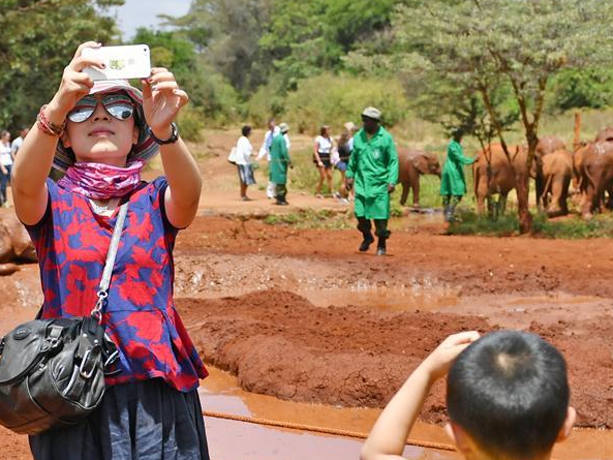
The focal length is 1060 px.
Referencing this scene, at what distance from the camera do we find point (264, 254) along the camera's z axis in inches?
498

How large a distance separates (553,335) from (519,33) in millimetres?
7516

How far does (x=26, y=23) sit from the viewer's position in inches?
946

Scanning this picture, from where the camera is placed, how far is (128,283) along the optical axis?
2.88m

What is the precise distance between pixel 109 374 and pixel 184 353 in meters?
0.24

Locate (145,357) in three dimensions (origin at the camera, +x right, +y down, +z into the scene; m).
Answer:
(-0.43, 0.34, 2.81)

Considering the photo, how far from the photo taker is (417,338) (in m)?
8.70

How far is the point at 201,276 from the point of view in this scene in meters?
12.2

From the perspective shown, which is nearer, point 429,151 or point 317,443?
point 317,443

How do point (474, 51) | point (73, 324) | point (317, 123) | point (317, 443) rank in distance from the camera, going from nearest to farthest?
1. point (73, 324)
2. point (317, 443)
3. point (474, 51)
4. point (317, 123)

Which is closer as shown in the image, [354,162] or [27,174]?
[27,174]

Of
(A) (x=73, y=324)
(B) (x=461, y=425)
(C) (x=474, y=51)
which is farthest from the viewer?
(C) (x=474, y=51)

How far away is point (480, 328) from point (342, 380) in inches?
73.6

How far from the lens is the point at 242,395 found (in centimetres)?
807

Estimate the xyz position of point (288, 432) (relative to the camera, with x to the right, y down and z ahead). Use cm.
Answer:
(-12, 137, 716)

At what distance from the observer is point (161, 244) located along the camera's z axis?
2.96 m

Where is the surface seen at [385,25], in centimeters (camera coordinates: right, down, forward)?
(324, -844, 4377)

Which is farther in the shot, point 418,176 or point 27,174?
point 418,176

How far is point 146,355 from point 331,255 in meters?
10.1

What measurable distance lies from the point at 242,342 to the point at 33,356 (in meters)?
6.20

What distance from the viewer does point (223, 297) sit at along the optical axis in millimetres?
11618

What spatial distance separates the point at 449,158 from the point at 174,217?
15.6 metres

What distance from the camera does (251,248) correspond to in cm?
1368
